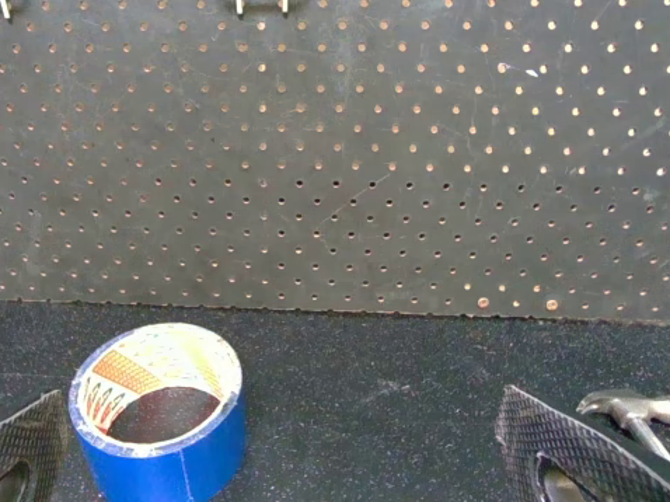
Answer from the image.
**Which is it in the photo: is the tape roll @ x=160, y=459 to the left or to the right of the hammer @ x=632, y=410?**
left

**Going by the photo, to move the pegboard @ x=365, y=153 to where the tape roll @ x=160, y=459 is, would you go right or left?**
left

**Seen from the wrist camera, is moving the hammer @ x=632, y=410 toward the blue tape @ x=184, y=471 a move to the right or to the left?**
left

